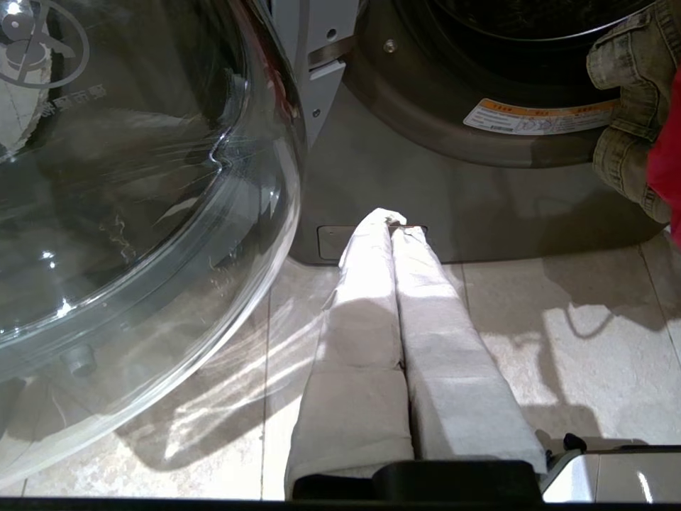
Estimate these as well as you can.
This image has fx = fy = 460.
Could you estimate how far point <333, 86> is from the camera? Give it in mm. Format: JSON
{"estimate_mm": 360}

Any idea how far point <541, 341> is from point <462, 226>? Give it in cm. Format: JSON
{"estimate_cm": 24.7}

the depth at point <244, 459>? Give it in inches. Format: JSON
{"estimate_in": 27.2}

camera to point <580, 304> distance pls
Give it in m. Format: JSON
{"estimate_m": 0.795}

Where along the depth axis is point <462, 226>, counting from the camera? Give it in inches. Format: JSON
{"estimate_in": 27.8}

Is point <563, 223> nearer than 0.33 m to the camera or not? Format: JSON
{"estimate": false}

